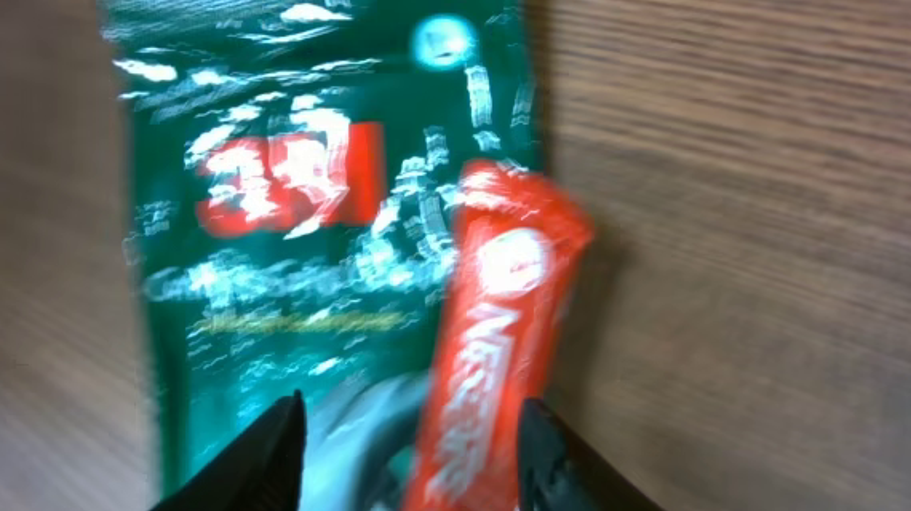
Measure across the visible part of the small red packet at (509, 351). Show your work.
True span ≈ 2.7 cm
Edges: (440, 339), (550, 359)
Span in the image = √((550 − 440)² + (359 − 339)²) = 112 px
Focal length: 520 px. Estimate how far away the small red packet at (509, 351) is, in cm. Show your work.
Depth = focal length × true span / span in the image = 520 × 2.7 / 112 = 12.5 cm
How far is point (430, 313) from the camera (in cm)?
14.2
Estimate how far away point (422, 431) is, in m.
0.136
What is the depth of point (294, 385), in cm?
15.3
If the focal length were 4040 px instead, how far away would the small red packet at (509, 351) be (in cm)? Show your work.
Depth = focal length × true span / span in the image = 4040 × 2.7 / 112 = 97.4 cm
